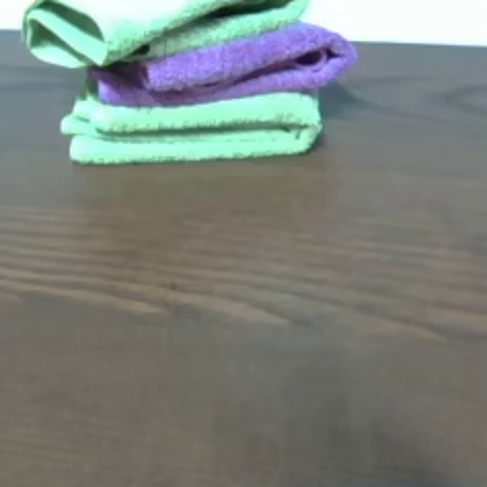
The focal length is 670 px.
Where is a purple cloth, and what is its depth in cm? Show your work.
Position in the image: (292, 58)
Edge pixels: (104, 101), (352, 45)
Apparent span = √((352 − 104)² + (101 − 45)²) = 254 px
True span ≈ 16.1 cm
Depth = focal length × true span / apparent span = 670 × 16.1 / 254 = 42.5 cm
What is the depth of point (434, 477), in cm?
25.8
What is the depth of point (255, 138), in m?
0.430
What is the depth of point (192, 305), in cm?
33.3
